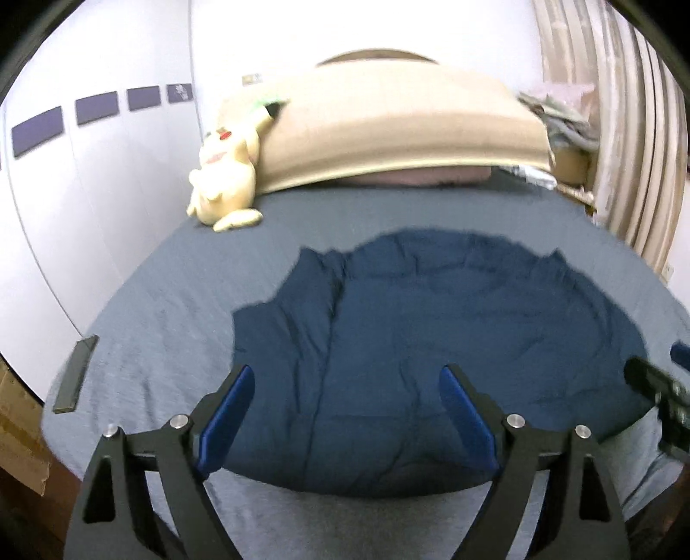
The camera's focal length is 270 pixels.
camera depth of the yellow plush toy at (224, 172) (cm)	50.0
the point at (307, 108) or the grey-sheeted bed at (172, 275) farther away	point at (307, 108)
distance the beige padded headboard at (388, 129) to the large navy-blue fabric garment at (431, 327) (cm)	54.4
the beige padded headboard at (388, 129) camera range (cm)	56.1
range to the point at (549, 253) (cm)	39.7
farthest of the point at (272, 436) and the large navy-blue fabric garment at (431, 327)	large navy-blue fabric garment at (431, 327)
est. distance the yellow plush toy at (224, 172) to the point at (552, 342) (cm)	65.2
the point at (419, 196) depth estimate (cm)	64.0
